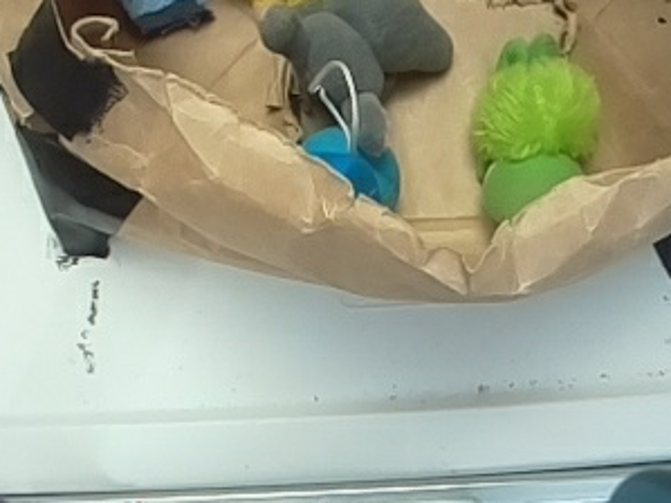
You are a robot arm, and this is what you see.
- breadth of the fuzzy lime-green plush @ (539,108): 4.0 centimetres
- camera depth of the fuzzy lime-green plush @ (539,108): 24.7 centimetres
